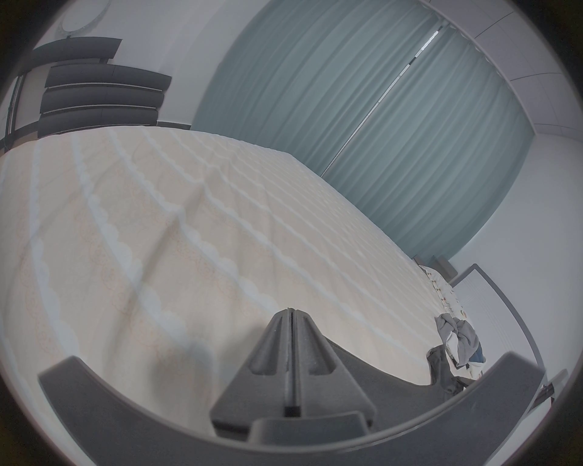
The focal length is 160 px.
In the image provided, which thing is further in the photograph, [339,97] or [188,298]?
[339,97]

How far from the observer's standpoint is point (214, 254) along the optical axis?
16.0 cm

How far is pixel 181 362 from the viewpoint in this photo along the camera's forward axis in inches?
2.99

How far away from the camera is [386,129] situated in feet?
3.654

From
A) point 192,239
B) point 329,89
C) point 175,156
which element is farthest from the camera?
point 329,89

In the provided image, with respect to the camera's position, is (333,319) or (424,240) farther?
(424,240)

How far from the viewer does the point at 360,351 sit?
17.1 cm

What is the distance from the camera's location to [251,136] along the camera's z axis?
1.565 meters

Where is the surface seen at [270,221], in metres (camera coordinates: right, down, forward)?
(-0.037, -0.022, 0.275)

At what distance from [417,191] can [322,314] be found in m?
1.647

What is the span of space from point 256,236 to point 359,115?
1.574 metres

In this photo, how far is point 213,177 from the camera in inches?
10.56

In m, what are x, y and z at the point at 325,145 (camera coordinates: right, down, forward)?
(0.329, -0.837, 1.355)

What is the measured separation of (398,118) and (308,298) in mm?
1678

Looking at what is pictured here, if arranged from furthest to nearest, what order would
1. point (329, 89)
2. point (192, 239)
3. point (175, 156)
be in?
point (329, 89) > point (175, 156) > point (192, 239)

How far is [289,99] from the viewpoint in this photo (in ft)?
4.224

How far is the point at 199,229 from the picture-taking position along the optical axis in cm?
17.1

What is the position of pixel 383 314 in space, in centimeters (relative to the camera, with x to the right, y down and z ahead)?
(18.5, 16.4, 26.6)

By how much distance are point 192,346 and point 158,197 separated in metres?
0.178

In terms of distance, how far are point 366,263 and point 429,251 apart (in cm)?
166.9

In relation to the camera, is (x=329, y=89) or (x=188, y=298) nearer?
(x=188, y=298)

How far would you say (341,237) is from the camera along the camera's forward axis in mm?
429

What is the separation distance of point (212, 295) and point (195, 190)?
162mm
